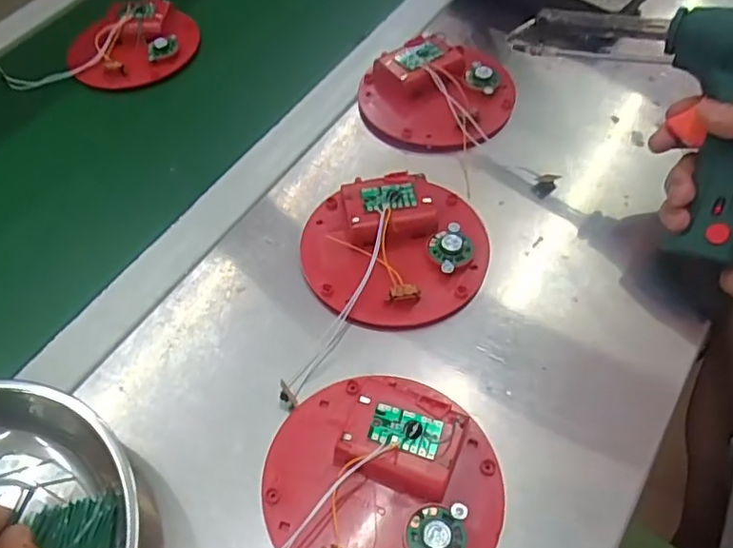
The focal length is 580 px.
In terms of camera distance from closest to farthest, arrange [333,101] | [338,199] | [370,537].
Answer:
[370,537] < [338,199] < [333,101]

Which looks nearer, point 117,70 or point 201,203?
point 201,203

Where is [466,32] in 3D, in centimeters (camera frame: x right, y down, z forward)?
(9.5, -23.2, 58.7)

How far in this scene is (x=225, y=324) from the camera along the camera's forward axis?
1.206 ft

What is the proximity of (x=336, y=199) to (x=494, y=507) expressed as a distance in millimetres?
226

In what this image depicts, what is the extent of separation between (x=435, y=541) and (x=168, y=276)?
0.795 feet

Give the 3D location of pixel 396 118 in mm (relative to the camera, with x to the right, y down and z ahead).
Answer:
(23, -125, 482)

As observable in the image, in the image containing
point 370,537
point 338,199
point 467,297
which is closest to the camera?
point 370,537

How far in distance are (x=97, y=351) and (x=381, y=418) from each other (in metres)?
0.191

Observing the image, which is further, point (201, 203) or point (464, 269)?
point (201, 203)

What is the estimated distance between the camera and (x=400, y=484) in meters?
0.298

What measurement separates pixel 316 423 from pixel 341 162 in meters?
0.215

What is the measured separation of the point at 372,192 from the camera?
15.76 inches

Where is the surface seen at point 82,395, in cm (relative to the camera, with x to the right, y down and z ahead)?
(-17.4, 7.4, 33.8)

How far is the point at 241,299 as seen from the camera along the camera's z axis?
14.93 inches

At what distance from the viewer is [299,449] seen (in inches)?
12.41

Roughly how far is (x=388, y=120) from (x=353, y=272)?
0.156 metres

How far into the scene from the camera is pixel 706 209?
1.196 ft

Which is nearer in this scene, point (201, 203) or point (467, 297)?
point (467, 297)

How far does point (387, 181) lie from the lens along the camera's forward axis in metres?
0.409

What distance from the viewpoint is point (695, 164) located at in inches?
15.21

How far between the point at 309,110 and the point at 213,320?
0.706 ft

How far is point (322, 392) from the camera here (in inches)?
13.14
